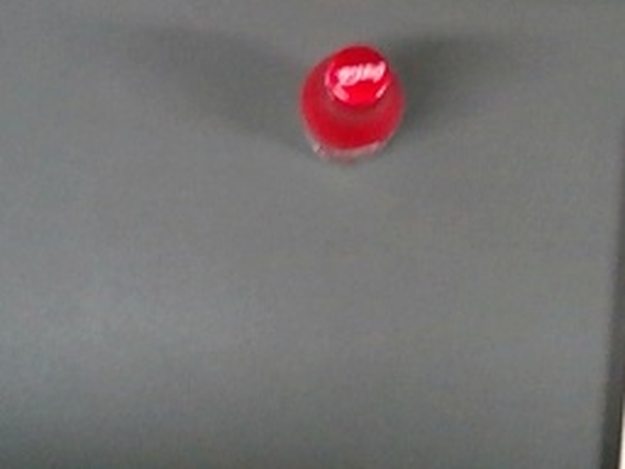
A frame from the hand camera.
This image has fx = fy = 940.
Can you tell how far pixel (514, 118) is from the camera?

approx. 0.567 meters

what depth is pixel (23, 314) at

approx. 0.575 meters

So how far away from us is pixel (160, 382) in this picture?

approx. 0.575 meters

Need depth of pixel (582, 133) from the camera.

approx. 0.567 meters

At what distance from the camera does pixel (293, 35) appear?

approx. 0.568 meters

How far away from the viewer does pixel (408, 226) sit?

approx. 0.571 meters

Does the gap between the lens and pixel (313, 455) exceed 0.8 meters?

no

